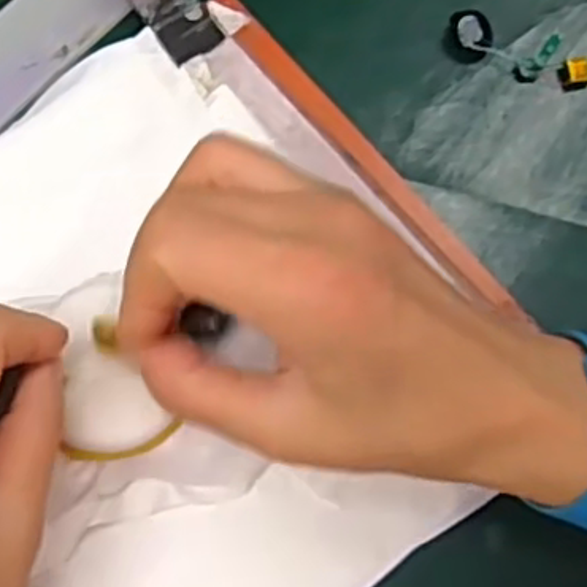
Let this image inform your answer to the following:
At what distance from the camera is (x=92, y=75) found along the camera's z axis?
0.36 m

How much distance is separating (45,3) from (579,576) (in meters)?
0.29

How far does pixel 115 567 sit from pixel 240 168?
5.37 inches

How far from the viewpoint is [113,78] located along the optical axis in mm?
359

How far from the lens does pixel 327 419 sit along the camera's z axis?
26.6 centimetres

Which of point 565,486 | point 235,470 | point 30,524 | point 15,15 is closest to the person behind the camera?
point 30,524

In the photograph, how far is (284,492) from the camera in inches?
12.84

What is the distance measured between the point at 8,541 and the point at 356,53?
230 millimetres

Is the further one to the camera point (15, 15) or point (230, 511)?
point (15, 15)

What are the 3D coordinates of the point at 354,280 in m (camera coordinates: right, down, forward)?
(0.015, -0.004, 0.252)

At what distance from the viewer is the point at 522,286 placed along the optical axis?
36.3cm

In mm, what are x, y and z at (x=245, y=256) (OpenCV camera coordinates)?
(-13, -10, 248)

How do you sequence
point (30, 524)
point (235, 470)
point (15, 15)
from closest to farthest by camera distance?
point (30, 524), point (235, 470), point (15, 15)

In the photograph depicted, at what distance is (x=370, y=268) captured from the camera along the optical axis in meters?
0.26

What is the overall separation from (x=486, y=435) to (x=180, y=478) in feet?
0.34

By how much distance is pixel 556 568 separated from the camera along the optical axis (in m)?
0.33

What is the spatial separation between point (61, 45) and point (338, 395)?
201 mm

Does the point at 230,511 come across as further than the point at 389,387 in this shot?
Yes

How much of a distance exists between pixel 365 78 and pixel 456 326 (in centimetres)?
14.1

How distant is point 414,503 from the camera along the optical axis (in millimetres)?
325

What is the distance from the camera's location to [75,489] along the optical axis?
1.023 ft

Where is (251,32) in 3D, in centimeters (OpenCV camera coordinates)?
(-1.7, -10.4, 37.2)
